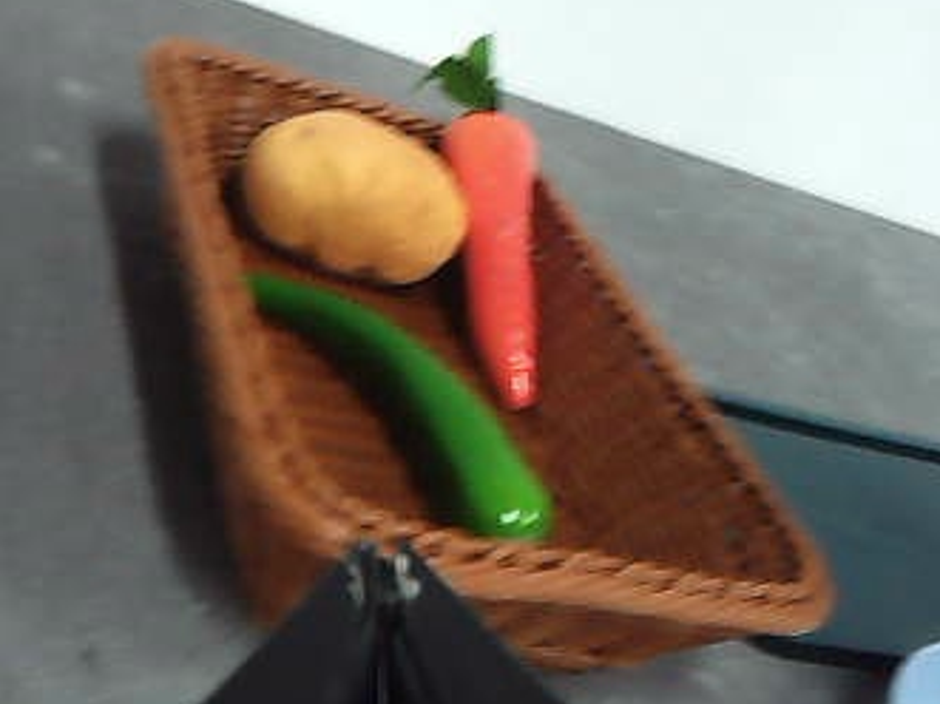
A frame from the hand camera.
- Cropping in from just one edge, from which edge, bottom or top, would the pepper near (484,489) survive longer than the carrot?
- top
- To keep a tool well away from the potato, on which side of the carrot should it wait, left or right in the image?
- right
- If the right side of the image is trimmed away right up to the gripper, is the carrot removed?
- yes
